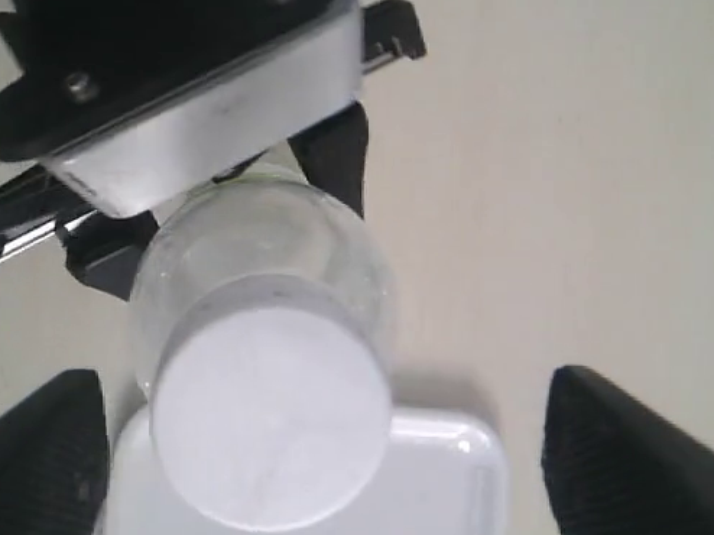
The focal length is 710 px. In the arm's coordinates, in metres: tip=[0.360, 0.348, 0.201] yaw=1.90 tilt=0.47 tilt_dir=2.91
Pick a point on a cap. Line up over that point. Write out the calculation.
Cap: at (268, 402)
Spot straight below the gripper: (329, 420)
Gap right in the image ≈ -0.013 m
Gap up in the image ≈ 0.005 m
Image right, in the arm's axes = (cos(yaw), sin(yaw)) = (cos(1.90), sin(1.90)) = (-0.323, 0.946)
Image up, in the arm's axes = (-sin(yaw), cos(yaw)) = (-0.946, -0.323)
Move = gap right * image right + gap up * image up = -0.013 * (-0.323, 0.946) + 0.005 * (-0.946, -0.323) = (-0.001, -0.014) m
New position = tip + move = (0.360, 0.348) + (-0.001, -0.014) = (0.359, 0.334) m
Length of the move = sqrt((-0.001)^2 + (-0.014)^2) = 0.014 m
Already lined up (within 0.02 m)? 0.014 < 0.02, so yes
